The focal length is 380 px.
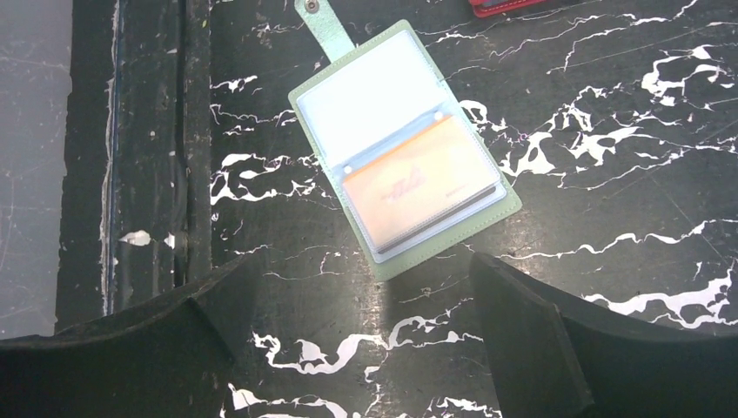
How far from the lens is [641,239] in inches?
8.57

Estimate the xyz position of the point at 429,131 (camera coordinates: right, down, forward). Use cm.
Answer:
(3.9, -5.4, 24.9)

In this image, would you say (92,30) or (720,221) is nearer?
(720,221)

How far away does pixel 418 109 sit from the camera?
25.4 cm

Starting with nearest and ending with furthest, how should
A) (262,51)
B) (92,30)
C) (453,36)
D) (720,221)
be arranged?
(720,221), (453,36), (262,51), (92,30)

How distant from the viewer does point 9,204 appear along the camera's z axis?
35.4 centimetres

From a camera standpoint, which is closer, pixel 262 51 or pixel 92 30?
pixel 262 51

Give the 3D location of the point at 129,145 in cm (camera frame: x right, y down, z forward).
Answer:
(-21.2, -5.9, 33.0)

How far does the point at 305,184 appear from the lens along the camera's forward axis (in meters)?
0.279

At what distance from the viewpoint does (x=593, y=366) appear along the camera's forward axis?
0.231ft

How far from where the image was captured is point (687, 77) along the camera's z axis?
0.224m

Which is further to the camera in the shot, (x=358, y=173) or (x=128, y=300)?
(x=128, y=300)

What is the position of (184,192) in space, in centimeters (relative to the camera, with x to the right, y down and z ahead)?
(-15.4, -1.7, 31.1)

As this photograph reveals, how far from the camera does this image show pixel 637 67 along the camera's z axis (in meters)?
0.231

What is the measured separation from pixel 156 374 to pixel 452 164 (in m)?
0.201

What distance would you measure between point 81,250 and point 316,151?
0.755ft

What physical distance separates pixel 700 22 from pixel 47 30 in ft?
1.801

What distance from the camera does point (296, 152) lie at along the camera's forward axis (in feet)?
0.932

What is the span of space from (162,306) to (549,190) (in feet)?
0.722

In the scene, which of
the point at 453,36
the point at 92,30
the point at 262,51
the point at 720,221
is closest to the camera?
the point at 720,221

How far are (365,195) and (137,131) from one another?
22.4cm

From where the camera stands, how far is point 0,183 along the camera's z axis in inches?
14.22

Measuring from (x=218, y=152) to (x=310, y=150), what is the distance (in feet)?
0.265
